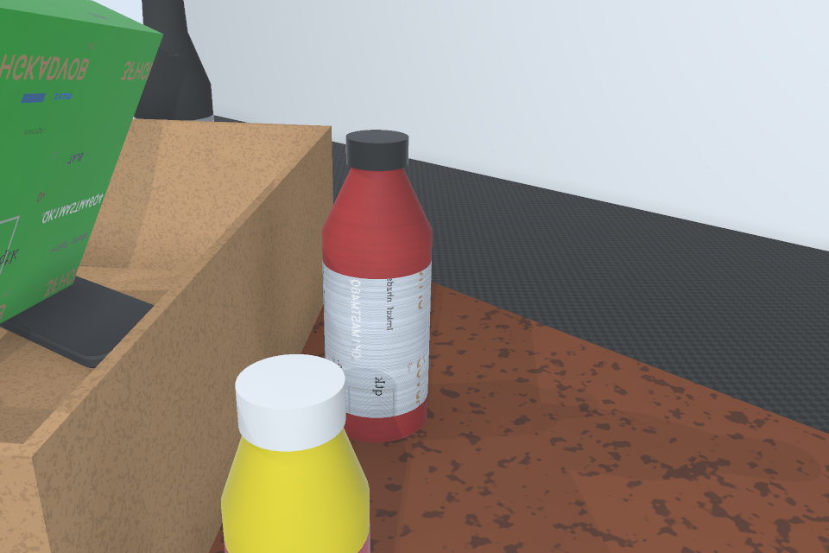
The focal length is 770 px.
Between the spot at x=435, y=345 and the bottle at pixel x=378, y=289, what's the distance?
A. 28.3 cm
B. 3.7 cm
C. 7.3 cm
D. 14.4 cm
D. 14.4 cm
What is the distance between the camera and the bottle at pixel x=378, y=289?
A. 76.0 cm
B. 36.9 cm
C. 53.0 cm
B. 36.9 cm
Checking: how far is the spot at x=60, y=187 from my camera right now?
A. 28.0 cm
B. 46.4 cm
B. 46.4 cm
